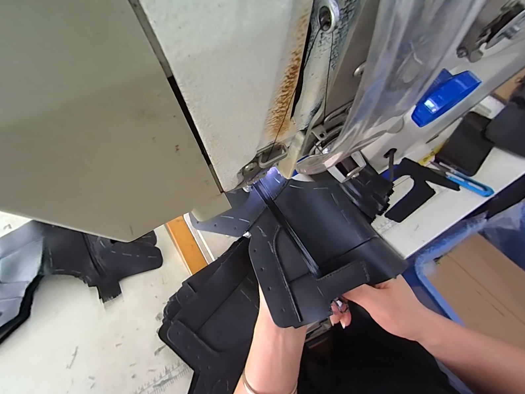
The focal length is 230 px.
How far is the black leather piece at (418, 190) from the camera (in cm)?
45.8
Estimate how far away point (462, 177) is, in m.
0.460
